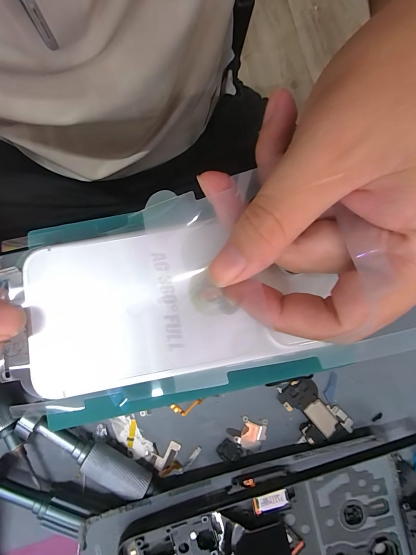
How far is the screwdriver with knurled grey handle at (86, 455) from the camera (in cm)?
15.1
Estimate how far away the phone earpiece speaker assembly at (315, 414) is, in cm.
16.2
